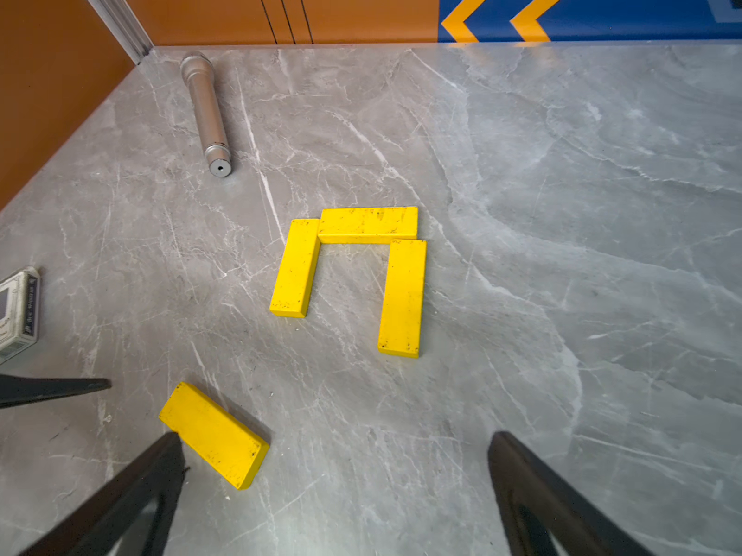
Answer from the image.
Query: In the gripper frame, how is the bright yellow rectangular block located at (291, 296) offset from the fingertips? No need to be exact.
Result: Left by 4 cm, down by 5 cm and forward by 17 cm.
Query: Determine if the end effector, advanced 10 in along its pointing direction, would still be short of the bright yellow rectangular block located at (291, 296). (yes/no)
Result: No.
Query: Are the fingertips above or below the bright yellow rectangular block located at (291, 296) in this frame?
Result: Below.
